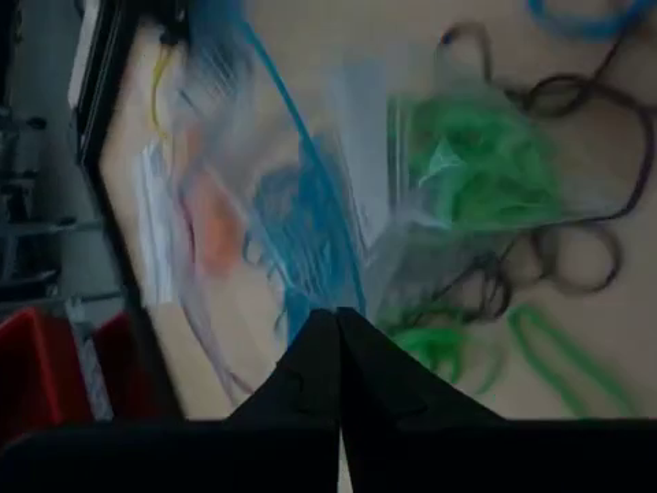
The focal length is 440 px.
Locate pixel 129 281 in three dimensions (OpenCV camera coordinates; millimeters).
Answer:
(-244, 43, 527)

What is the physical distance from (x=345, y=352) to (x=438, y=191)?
157 mm

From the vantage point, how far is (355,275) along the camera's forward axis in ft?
0.90

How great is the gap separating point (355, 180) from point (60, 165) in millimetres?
3588

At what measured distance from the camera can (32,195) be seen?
12.454ft

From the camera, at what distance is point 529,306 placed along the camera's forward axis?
20.5 centimetres

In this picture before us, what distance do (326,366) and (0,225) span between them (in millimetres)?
3727

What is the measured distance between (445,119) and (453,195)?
4.0cm

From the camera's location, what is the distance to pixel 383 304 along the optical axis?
26.1cm

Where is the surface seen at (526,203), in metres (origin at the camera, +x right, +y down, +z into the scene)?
(0.086, -0.019, 0.199)

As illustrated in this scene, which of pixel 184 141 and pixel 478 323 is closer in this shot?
pixel 478 323

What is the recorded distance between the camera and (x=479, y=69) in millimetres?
215

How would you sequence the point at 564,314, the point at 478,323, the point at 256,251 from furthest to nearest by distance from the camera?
1. the point at 256,251
2. the point at 478,323
3. the point at 564,314

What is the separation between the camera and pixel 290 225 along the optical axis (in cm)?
31.1

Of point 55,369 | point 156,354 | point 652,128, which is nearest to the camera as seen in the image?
point 652,128

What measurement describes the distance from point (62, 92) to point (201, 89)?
3316 mm

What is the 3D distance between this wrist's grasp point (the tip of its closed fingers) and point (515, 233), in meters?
0.13

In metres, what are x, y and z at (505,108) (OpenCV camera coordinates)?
(0.080, -0.063, 0.207)

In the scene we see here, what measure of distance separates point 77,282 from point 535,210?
11.382ft

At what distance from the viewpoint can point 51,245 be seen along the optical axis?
3.47 metres

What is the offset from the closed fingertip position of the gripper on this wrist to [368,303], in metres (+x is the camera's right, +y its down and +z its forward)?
(0.021, 0.014, 0.159)

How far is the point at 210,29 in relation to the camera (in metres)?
0.37

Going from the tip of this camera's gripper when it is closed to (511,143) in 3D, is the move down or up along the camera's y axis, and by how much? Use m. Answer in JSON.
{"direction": "up", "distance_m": 0.066}

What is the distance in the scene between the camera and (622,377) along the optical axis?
18.1cm

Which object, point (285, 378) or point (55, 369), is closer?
point (285, 378)

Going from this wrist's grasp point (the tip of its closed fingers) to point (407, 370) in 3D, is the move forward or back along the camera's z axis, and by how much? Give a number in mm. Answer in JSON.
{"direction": "back", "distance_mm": 37}

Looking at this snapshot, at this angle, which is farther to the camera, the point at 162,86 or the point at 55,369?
the point at 55,369
